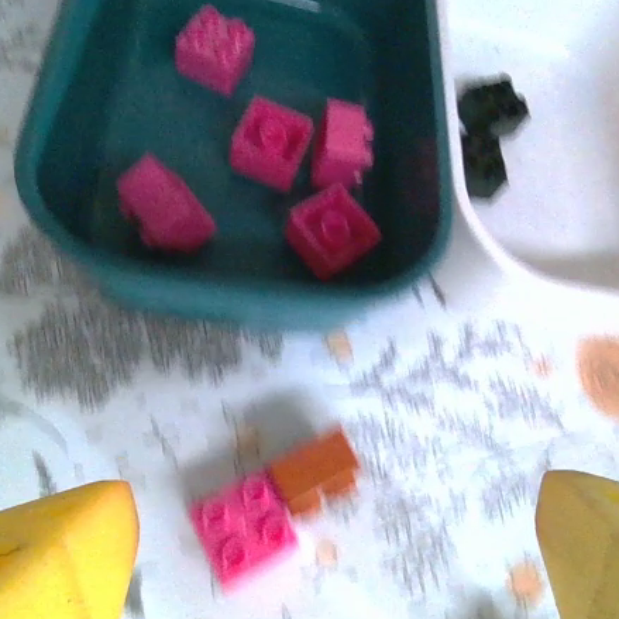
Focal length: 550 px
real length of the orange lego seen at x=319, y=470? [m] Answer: 0.032 m
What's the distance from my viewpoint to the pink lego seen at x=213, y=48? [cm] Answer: 28.5 cm
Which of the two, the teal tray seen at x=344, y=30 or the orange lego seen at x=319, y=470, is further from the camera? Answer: The teal tray
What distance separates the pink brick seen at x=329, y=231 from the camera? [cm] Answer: 26.2 cm
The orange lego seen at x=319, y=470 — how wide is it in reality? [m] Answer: 0.022 m
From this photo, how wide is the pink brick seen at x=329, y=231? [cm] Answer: 3.7 cm
